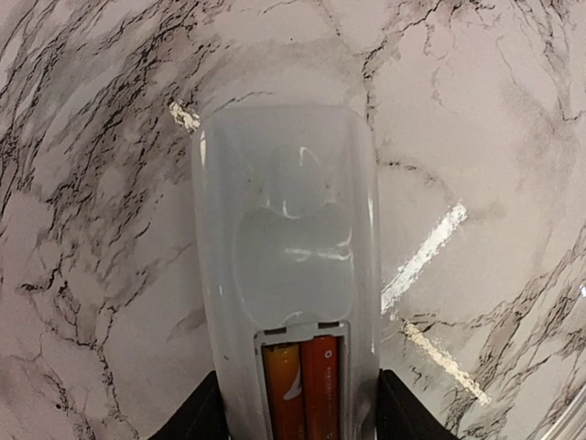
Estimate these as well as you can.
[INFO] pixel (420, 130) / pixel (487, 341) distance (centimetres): 8.5
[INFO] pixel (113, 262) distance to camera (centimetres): 9.4
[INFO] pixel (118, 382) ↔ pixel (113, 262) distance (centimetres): 4.8
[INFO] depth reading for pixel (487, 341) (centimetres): 10.1
